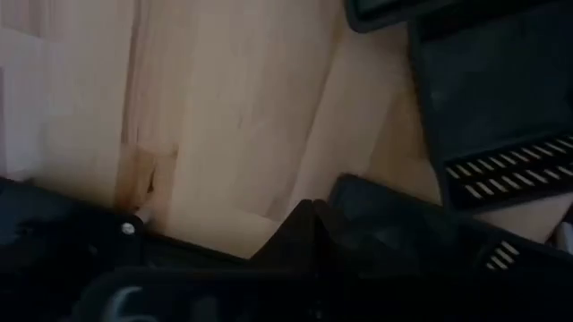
which nearer the spot at pixel column 68, row 37 or the spot at pixel column 417, row 249: spot at pixel column 68, row 37
which nearer the spot at pixel column 237, row 241 or the spot at pixel column 476, row 71: spot at pixel column 476, row 71
the spot at pixel column 139, row 126 z distance from camera (cm): 21
true distance the spot at pixel column 442, row 122 to the spot at pixel column 283, row 190 (cm): 13
sensor-to-spot at pixel column 442, row 122 distance (cm): 21
the spot at pixel column 139, row 126 distance from the spot at pixel column 476, row 71 (cm): 25
depth at the spot at pixel column 283, row 190 (cm): 23
